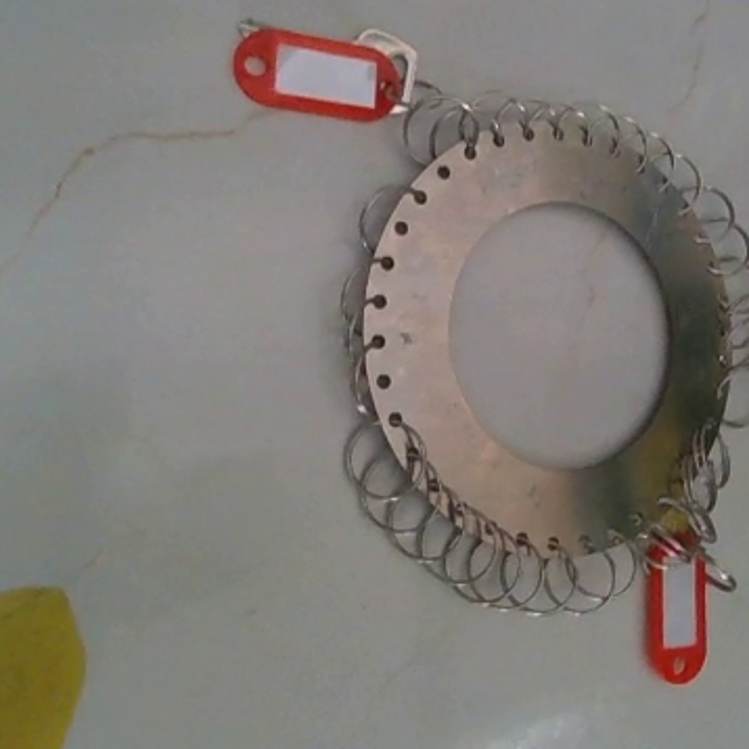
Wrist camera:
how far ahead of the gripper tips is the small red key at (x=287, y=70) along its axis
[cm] 17.4 cm
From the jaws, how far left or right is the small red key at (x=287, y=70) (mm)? left 57 mm
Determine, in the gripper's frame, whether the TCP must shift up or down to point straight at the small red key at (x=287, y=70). up
